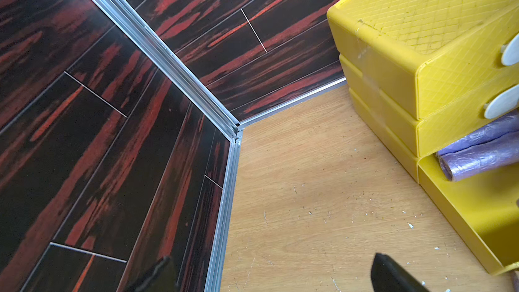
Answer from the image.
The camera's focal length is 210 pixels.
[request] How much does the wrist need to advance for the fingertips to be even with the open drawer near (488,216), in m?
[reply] 0.145
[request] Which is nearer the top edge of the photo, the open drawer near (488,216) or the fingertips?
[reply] the open drawer near (488,216)
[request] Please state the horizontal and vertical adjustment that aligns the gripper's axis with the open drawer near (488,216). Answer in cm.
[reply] 28.9 right, 11.4 down
